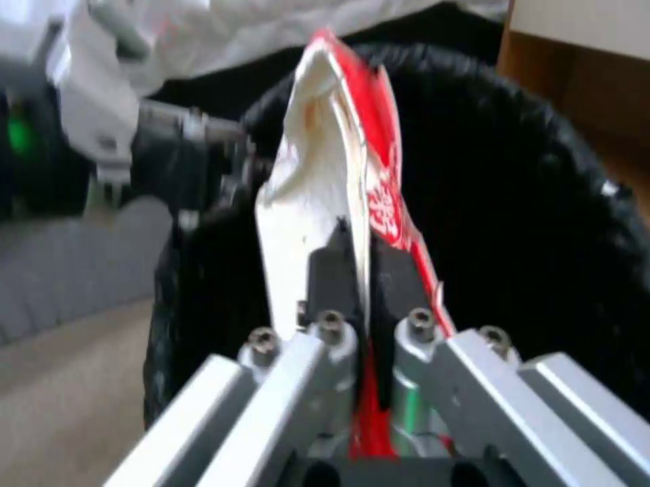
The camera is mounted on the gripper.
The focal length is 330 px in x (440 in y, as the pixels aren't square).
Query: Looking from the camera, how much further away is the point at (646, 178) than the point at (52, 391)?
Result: The gap is 18.7 cm.
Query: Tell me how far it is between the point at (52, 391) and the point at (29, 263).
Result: Roughly 16.0 cm in a straight line.
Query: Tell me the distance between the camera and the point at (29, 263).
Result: Somewhere near 52.5 cm.
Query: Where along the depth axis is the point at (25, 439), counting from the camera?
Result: Roughly 45.9 cm.
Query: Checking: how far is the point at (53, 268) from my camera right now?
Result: Estimated at 54.4 cm.
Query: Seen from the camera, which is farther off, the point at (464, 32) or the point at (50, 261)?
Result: It's the point at (464, 32).
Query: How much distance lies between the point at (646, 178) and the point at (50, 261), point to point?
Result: It comes to 115.4 cm.
